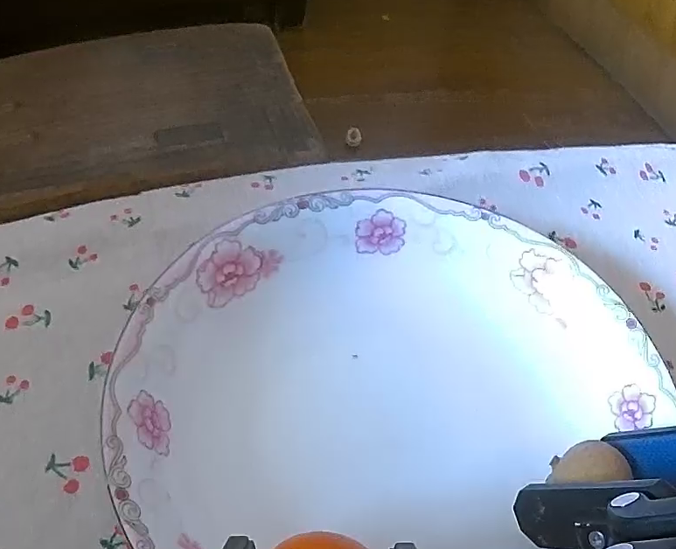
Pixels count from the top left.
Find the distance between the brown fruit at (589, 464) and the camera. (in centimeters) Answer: 17.2 centimeters
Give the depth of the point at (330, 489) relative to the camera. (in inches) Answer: 7.6 inches
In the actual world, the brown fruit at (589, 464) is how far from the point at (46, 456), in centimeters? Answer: 17.3 centimeters
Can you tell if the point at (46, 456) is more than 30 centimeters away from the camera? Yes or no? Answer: No
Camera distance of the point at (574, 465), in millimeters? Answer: 174 millimeters
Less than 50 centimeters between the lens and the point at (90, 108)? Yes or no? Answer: Yes
